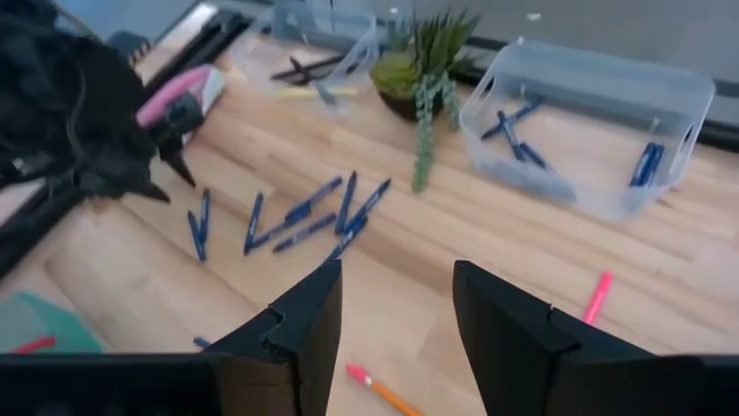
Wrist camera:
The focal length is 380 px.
To grab the orange pencil at (355, 370), do I steer left or right?
(A) left
(B) right
=> A
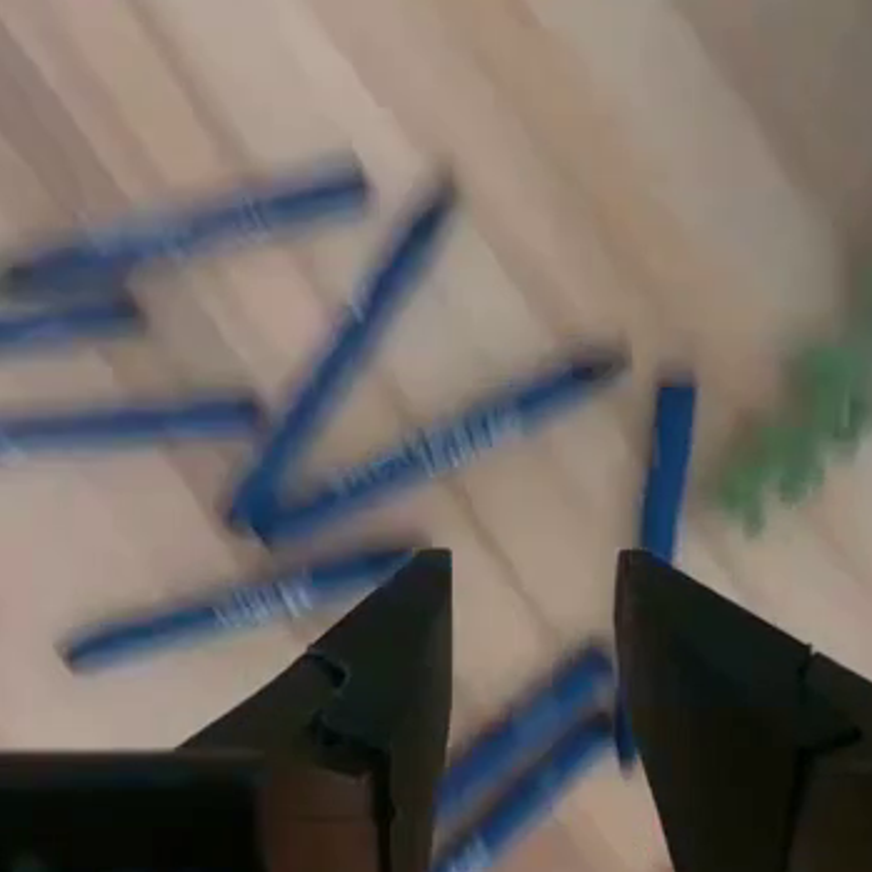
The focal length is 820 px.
To grab the blue pen at (398, 276), do I steer left or right?
(A) left
(B) right
=> A
